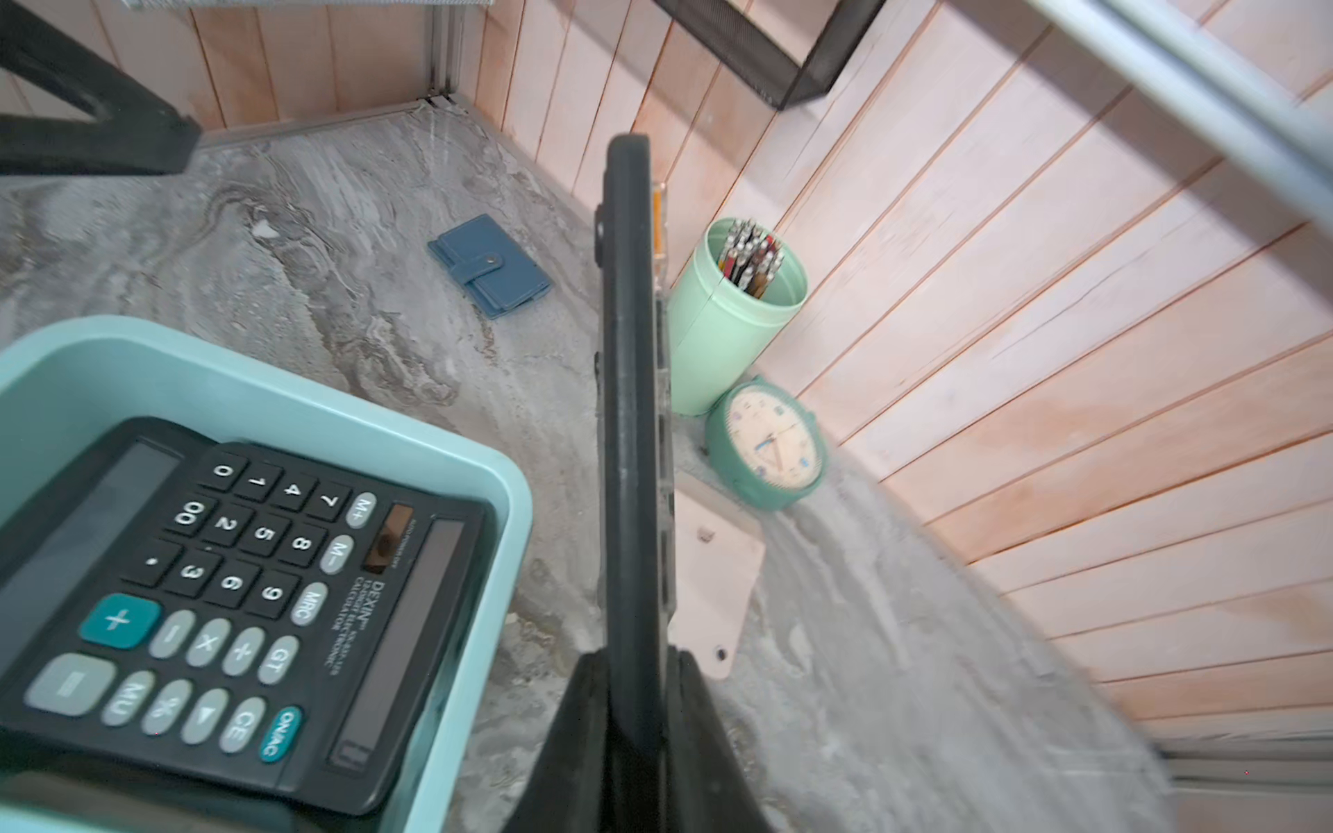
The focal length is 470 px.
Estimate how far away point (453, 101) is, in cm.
62.5
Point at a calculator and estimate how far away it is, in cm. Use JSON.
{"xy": [238, 594], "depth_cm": 20.4}
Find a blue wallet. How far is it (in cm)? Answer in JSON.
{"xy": [479, 253], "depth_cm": 48.3}
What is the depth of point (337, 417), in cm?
22.0
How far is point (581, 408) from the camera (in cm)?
45.4
